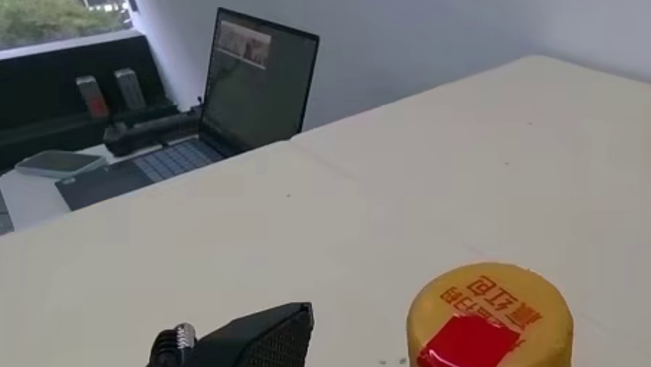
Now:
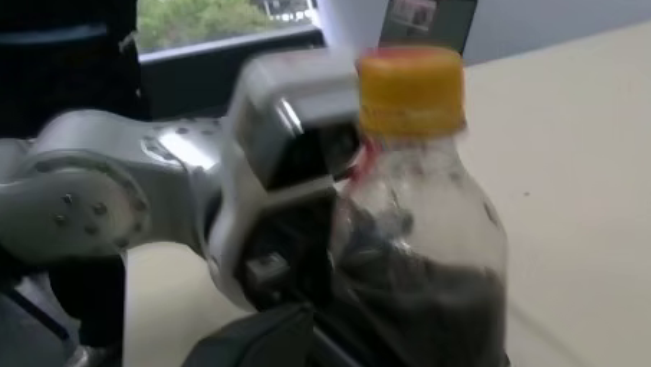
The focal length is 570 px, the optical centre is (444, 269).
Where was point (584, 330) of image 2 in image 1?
out of view
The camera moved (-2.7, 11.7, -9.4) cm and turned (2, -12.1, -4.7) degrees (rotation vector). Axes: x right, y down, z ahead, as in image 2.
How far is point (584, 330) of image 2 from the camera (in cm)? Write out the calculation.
Same point in image 1: out of view, so can't triangulate
Depth: about 28.3 cm
